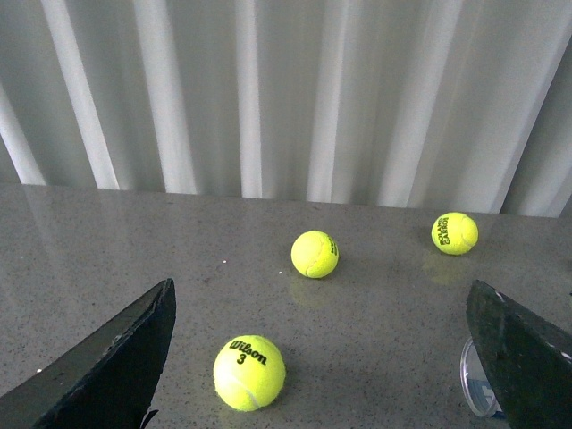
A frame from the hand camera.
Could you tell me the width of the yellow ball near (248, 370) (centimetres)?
It measures about 6.8 centimetres.
